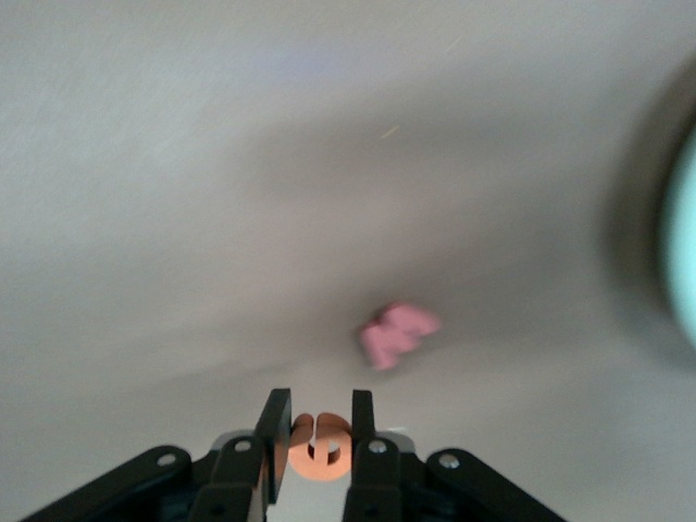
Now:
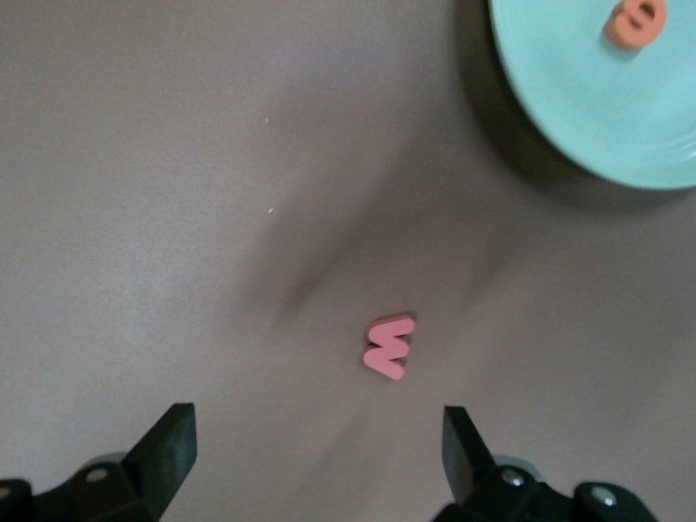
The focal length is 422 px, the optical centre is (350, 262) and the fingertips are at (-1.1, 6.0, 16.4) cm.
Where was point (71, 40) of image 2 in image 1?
out of view
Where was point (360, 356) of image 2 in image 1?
[363, 327]
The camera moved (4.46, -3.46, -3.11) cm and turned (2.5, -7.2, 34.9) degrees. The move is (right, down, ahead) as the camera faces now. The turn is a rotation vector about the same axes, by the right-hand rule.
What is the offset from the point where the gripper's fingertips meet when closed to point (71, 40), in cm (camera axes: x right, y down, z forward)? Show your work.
In image 1: out of view, so can't triangulate
Depth by eye ≈ 19.0 cm
Right of the camera ≈ -12.7 cm
Down from the camera ≈ -10.1 cm
From the fingertips = (right, down, depth) - fingertips = (-12.7, -10.1, 19.0) - (-1.1, 6.0, 16.4) = (-11.6, -16.1, 2.6) cm
Is that point where the fingertips would close? no
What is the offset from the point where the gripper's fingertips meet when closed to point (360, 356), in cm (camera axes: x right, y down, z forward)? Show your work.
In image 1: (363, 327)
Lens distortion: small
Without the rotation = (363, 327) rotated by (-2.5, 7.2, -34.9) degrees = (455, 311)
Disparity in x = 455 - 360 = 95 px
Pixels from centre = 455 - 350 = 105 px
Depth = (focal length * move right - pixels from centre * move ahead) / disparity = (422 * 4.46 - 105 * (-3.11)) / 95 = (1882.12 - (-326.55)) / 95 = 2208.67 / 95 = 23.2 cm
Right of the camera = (x - centre x) * depth / focal length = (360 - 350) * 23.2 / 422 = 0.5 cm
Down from the camera = (y - centre y) * depth / focal length = (356 - 262) * 23.2 / 422 = 5.2 cm
From the fingertips = (right, down, depth) - fingertips = (0.5, 5.2, 23.2) - (-1.1, 6.0, 16.4) = (1.6, -0.8, 6.8) cm
Is that point where the fingertips would close? no
